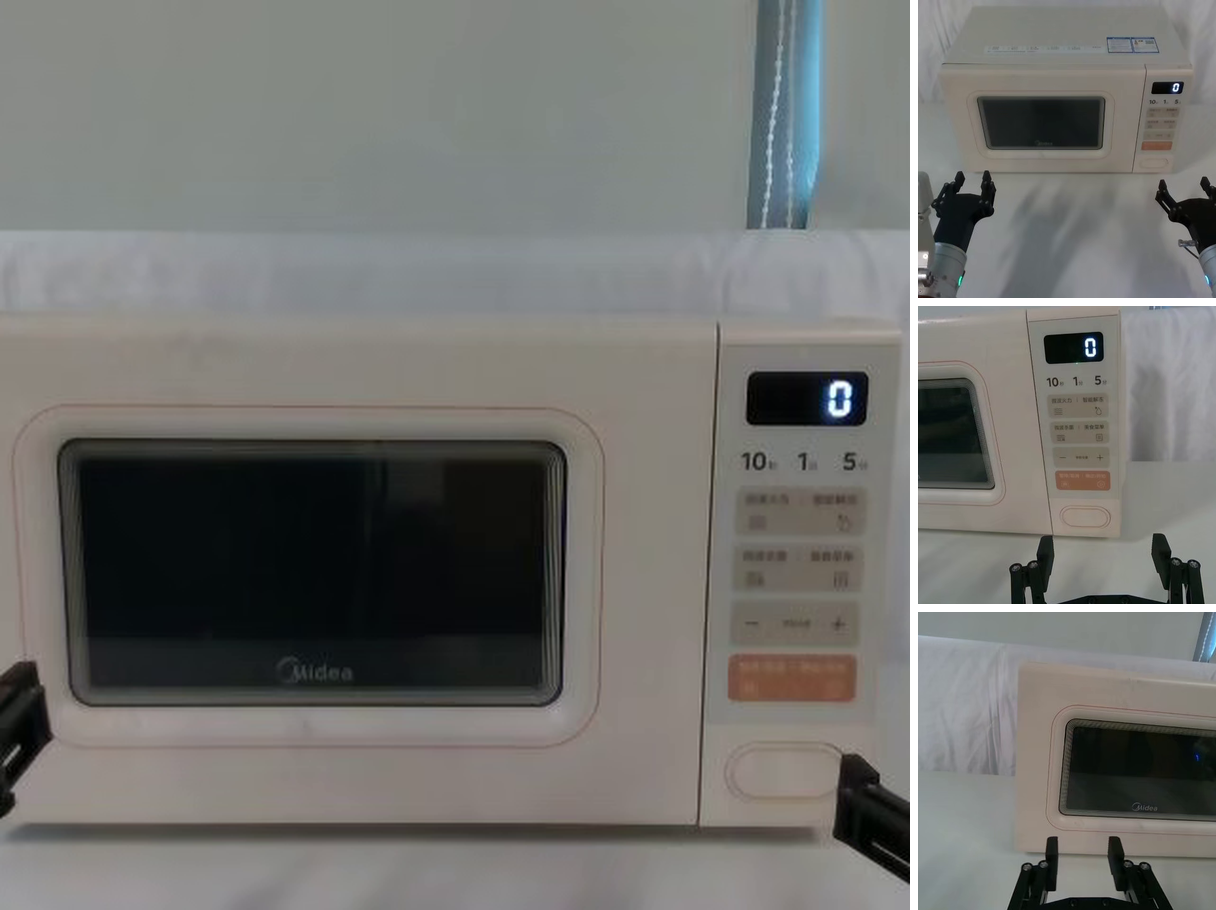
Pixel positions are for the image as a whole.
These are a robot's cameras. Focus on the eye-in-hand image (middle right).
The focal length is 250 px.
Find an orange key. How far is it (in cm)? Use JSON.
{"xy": [1083, 481], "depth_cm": 26.7}
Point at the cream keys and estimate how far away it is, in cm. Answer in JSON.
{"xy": [1078, 427], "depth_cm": 24.5}
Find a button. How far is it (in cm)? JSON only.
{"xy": [1086, 517], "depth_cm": 28.5}
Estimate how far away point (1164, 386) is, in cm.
56.1
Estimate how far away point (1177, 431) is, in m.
0.592
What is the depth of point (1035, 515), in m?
0.293
